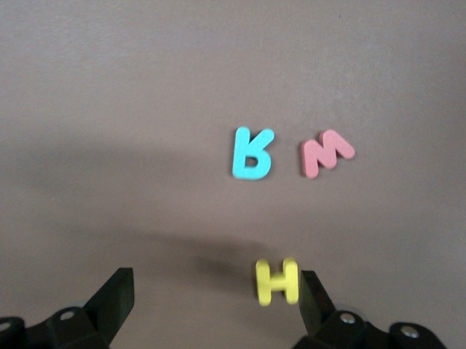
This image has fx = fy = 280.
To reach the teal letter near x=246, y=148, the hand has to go right.
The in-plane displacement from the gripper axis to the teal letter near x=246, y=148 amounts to 18 millimetres to the right and 79 millimetres up.
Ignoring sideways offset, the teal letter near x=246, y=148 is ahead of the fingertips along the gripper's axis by 31 millimetres.
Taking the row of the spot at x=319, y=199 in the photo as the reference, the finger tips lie below it.
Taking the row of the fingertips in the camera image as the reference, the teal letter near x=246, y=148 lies above it.
